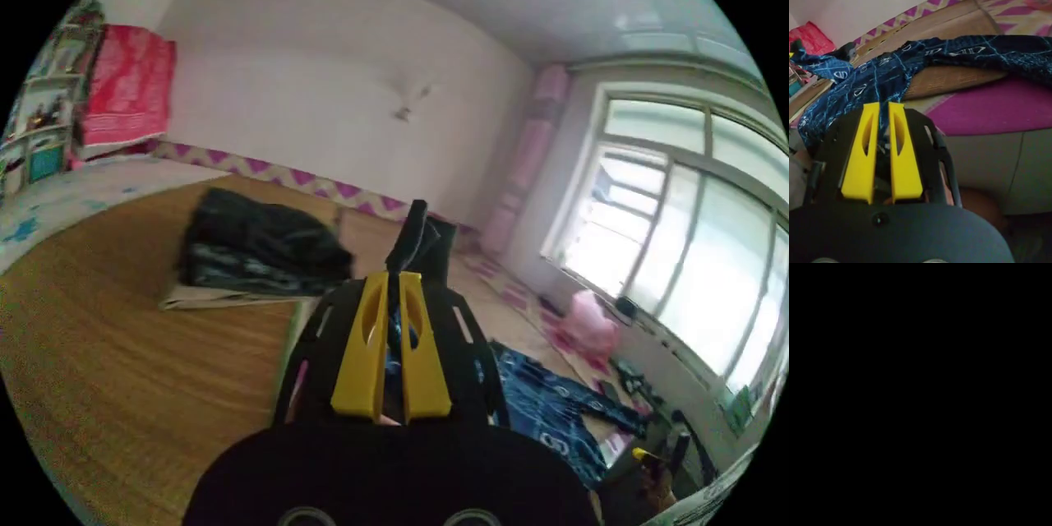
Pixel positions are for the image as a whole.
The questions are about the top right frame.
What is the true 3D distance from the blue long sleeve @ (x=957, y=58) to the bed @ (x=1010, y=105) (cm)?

About 20.9 cm

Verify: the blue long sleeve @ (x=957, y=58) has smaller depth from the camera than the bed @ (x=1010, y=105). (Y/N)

N

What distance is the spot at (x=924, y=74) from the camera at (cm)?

About 43.1 cm

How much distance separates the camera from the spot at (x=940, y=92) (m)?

About 0.333 m

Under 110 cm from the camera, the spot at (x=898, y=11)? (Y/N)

N

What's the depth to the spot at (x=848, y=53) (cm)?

About 103.2 cm

